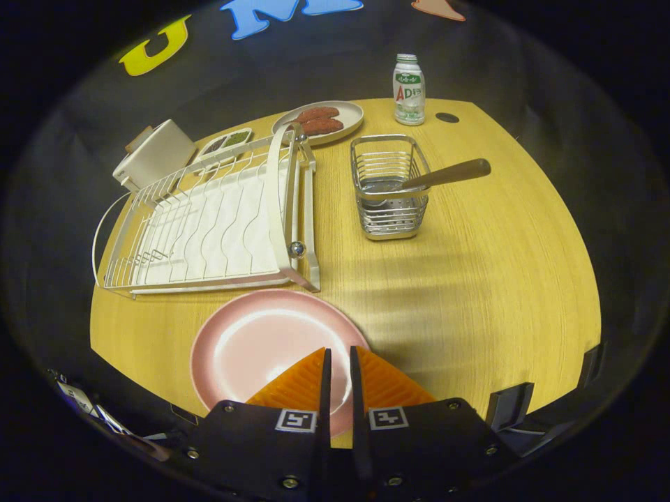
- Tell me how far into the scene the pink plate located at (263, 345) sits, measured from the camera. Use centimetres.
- About 22.4 cm.
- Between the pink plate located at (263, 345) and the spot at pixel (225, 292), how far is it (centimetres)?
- About 10.0 cm.
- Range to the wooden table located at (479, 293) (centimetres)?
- About 21.2 cm.
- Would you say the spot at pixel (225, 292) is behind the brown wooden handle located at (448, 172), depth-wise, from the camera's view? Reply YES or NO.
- YES.
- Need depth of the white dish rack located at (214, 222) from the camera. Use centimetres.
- About 34.6 cm.
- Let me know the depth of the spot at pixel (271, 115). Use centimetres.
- About 56.3 cm.
